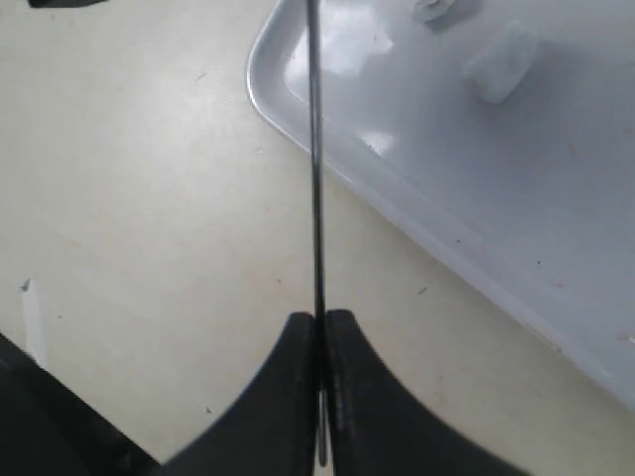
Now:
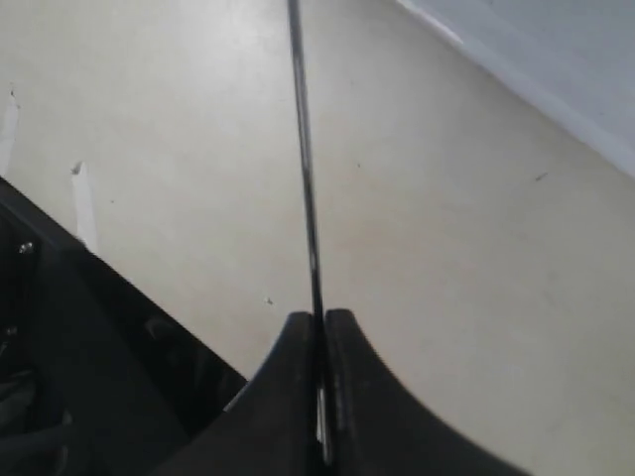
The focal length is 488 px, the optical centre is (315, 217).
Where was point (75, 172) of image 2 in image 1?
[24, 288]
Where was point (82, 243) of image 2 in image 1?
[32, 358]
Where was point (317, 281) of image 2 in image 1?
hidden
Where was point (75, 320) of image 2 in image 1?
[26, 436]
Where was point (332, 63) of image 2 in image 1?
[251, 193]
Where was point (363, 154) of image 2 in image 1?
[281, 271]
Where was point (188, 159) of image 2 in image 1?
[129, 276]
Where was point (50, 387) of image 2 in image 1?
out of view
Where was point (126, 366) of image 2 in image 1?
out of view
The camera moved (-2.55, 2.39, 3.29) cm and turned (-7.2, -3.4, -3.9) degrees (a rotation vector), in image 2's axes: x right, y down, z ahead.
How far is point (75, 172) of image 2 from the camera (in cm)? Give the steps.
Match in image 1: (24, 288)
Lens distortion: small
With the camera's turn undone = (24, 288) rotated by (7.2, 3.4, 3.9) degrees = (62, 207)
Disparity in y = 207 - 172 = 35 px
Pixels from centre = 207 - 217 = -10 px
Depth = (focal length × move down - pixels from centre × move ahead) / disparity = (488 × 2.39 - (-10) × 3.29) / 35 = (1166.32 - (-32.9)) / 35 = 1199.22 / 35 = 34.3 cm
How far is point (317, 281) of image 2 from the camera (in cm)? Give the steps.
Match in image 1: hidden, so can't triangulate
Depth by eye ≈ 24.3 cm
